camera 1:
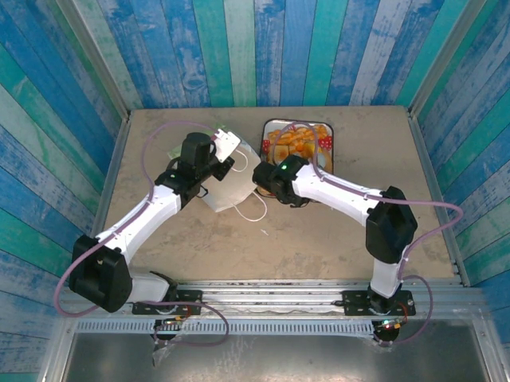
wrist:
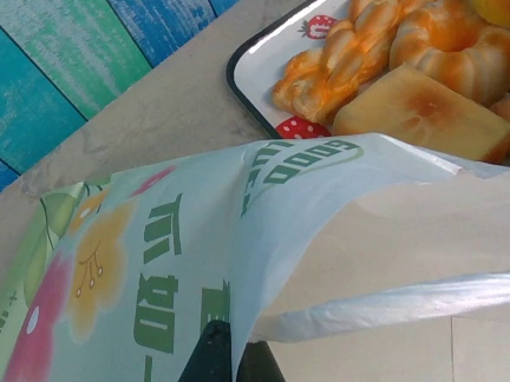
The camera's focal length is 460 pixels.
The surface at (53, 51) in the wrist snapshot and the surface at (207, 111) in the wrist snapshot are 16.5 cm apart.
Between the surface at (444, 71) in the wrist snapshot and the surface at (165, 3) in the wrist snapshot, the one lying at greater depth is the surface at (165, 3) in the wrist snapshot.
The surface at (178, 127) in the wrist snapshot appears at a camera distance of 43.7 cm.
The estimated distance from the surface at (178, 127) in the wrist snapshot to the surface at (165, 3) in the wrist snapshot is 14.7 cm.
